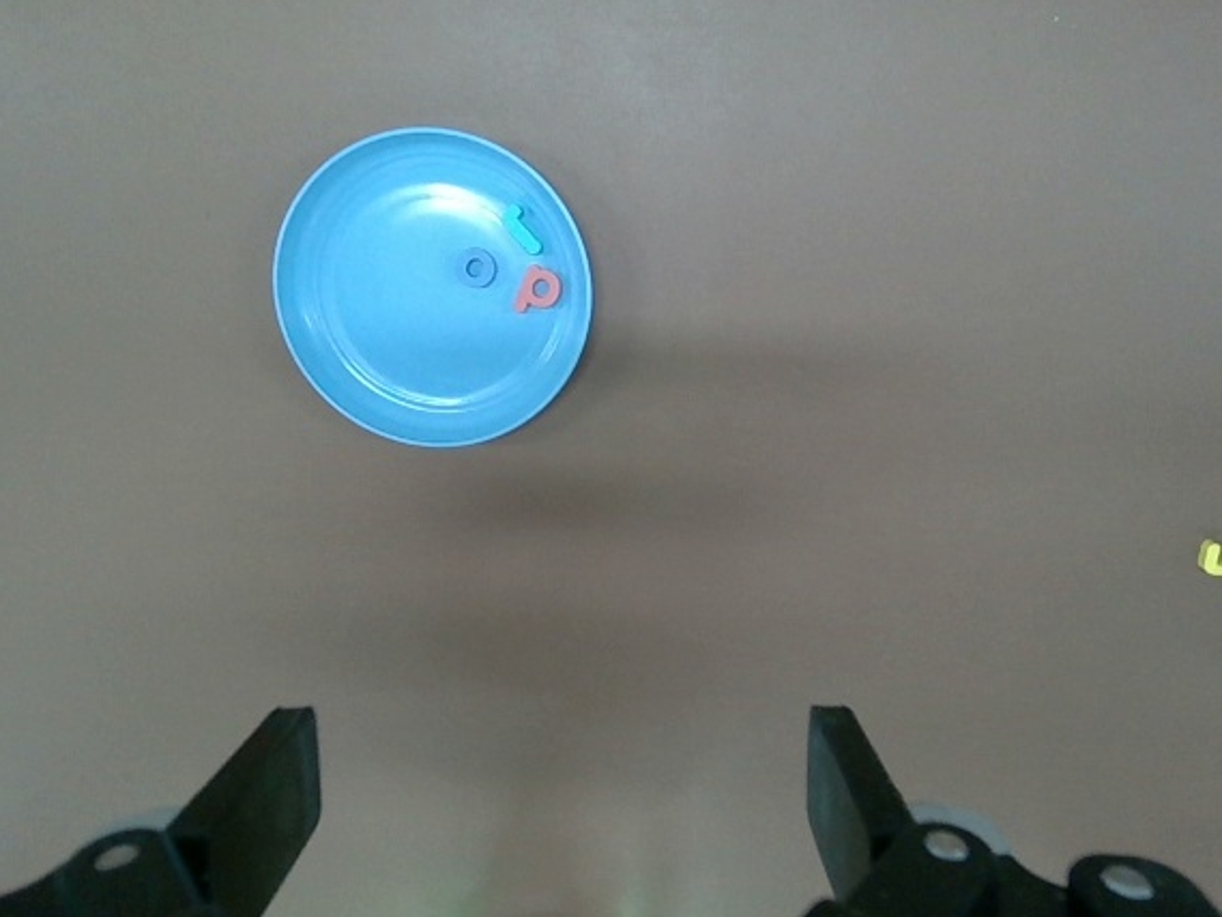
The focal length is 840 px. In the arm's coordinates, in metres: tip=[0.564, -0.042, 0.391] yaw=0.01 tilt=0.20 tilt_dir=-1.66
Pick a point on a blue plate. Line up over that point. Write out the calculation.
Blue plate: at (387, 325)
Spot straight below the gripper: (613, 331)
Error right in the picture ≈ -0.145 m
Error up in the picture ≈ 0.009 m
Picture right, in the arm's axes = (cos(yaw), sin(yaw)) = (cos(0.01), sin(0.01)) = (1.000, 0.010)
Picture up, in the arm's axes = (-sin(yaw), cos(yaw)) = (-0.010, 1.000)
Move = error right · picture right + error up · picture up = -0.145 · (1.000, 0.010) + 0.009 · (-0.010, 1.000) = (-0.145, 0.008) m
Target = tip + move = (0.564, -0.042) + (-0.145, 0.008) = (0.419, -0.034) m
Length of the move = √((-0.145)² + 0.008²) = 0.145 m
Lined up already (within 0.02 m)? 0.145 ≥ 0.02, so no
